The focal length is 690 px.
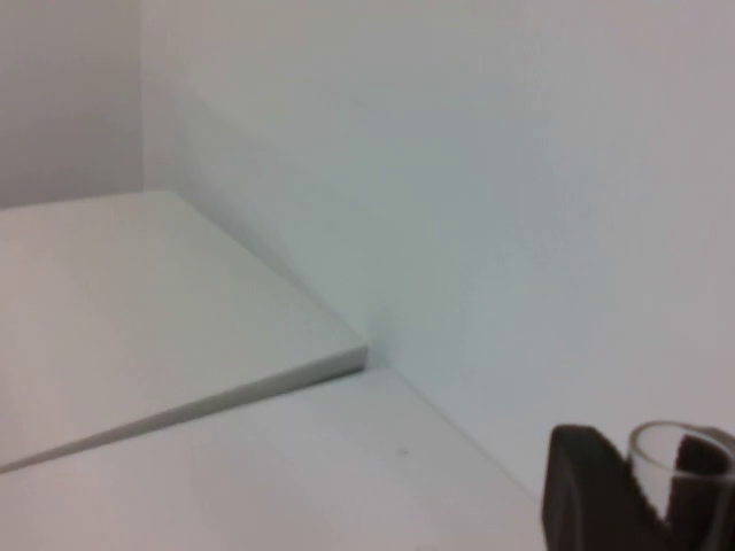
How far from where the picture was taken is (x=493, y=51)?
1.362 ft

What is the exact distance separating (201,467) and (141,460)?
39 mm

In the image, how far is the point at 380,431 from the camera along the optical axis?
1.642 feet

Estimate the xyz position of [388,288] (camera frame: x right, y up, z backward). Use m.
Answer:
(0.024, -0.004, -0.544)

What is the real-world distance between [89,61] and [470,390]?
0.606 metres

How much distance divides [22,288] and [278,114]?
0.271m

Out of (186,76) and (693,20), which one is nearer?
(693,20)

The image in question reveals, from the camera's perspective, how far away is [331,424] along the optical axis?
50.1 centimetres

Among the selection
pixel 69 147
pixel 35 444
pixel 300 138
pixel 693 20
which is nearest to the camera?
pixel 693 20

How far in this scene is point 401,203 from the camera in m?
0.511

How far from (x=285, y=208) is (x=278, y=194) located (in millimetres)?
16

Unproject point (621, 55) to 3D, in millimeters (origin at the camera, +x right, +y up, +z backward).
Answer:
(133, 115, -352)

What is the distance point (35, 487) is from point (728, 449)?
16.56 inches

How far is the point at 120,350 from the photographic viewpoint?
551mm

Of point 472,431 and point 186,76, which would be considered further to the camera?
point 186,76

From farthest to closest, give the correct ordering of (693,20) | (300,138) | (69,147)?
(69,147), (300,138), (693,20)

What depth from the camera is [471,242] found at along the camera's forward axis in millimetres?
461

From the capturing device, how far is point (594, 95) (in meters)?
0.368

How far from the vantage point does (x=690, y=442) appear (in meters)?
0.108

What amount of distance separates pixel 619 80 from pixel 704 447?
0.293 m

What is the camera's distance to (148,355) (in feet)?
1.800

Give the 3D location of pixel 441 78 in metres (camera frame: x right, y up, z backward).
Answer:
(0.055, 0.134, -0.454)

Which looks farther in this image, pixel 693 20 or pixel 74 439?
pixel 74 439
